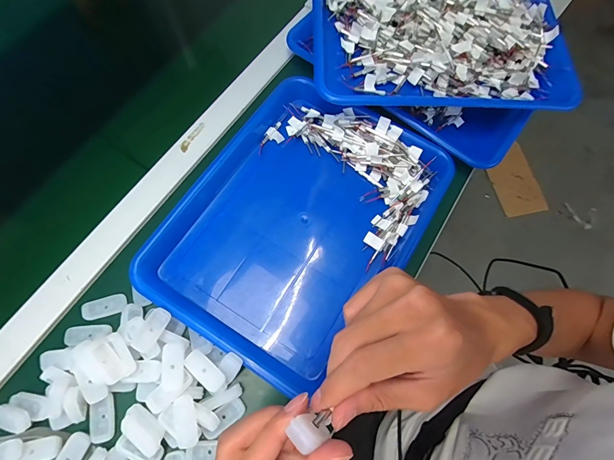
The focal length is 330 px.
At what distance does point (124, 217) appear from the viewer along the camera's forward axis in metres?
0.380

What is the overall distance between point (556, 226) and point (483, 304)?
3.263 feet

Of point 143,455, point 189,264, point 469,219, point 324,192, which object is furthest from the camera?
point 469,219

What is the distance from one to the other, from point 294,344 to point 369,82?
0.316m

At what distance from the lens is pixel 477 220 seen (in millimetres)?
1080

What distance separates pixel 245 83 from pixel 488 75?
31.1cm

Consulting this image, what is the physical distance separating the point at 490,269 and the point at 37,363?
68.2 centimetres

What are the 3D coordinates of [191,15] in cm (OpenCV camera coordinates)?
(-28.6, -53.2, 82.1)

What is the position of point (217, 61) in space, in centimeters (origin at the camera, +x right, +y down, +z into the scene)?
(-25.6, -48.0, 94.3)

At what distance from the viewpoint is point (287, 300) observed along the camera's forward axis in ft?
1.168

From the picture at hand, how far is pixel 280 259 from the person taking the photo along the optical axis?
0.372m

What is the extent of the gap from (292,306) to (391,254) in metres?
0.127

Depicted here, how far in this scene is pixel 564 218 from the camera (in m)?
1.026

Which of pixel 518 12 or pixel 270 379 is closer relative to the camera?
pixel 270 379

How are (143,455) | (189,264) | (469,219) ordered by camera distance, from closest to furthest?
(143,455)
(189,264)
(469,219)

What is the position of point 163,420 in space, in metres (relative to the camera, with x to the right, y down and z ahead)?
(-0.129, 0.171, 0.298)

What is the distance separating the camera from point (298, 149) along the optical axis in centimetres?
41.9

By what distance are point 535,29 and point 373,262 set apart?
36.0 cm

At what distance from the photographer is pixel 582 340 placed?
1.082ft

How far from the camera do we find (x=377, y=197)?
1.293ft

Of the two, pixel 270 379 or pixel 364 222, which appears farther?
pixel 364 222

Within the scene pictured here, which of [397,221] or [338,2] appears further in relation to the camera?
[338,2]

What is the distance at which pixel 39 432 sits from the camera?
11.78 inches
